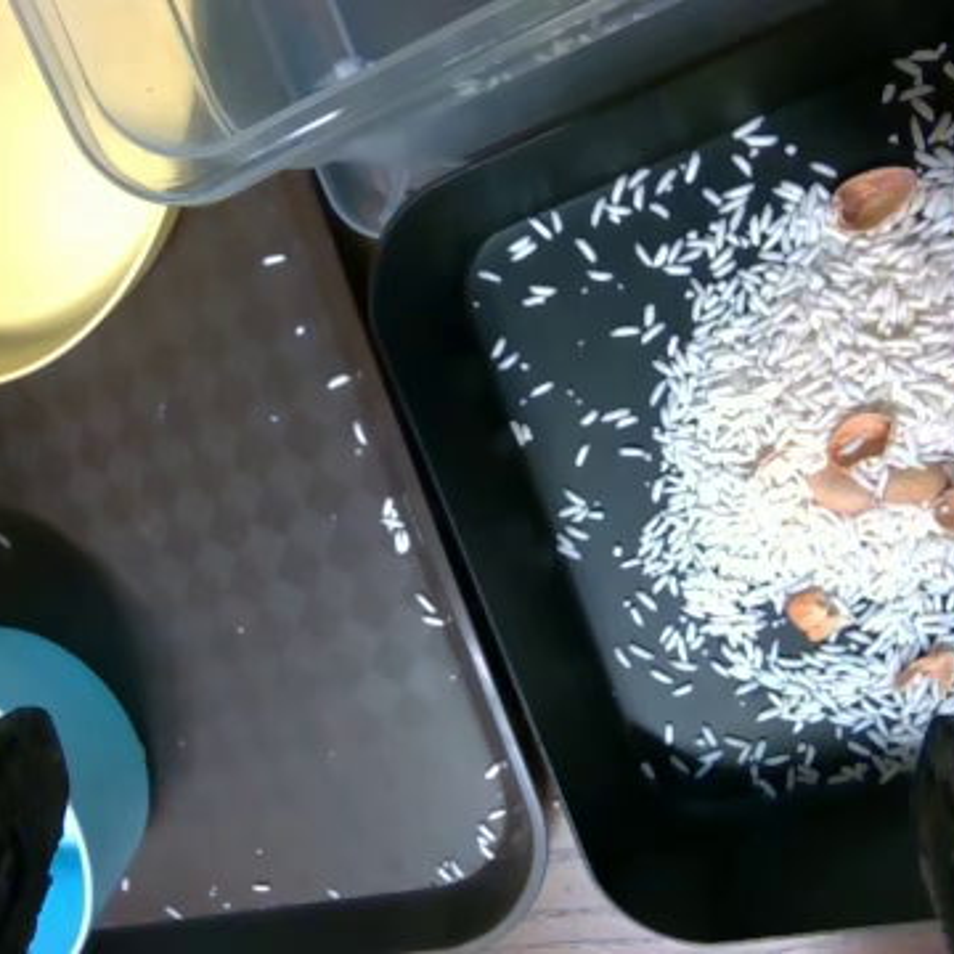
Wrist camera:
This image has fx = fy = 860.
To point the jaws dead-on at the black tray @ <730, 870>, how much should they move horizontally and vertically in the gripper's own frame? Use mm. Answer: 65 mm to the right, 113 mm down
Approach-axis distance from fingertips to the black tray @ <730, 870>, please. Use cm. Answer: 8.6 cm
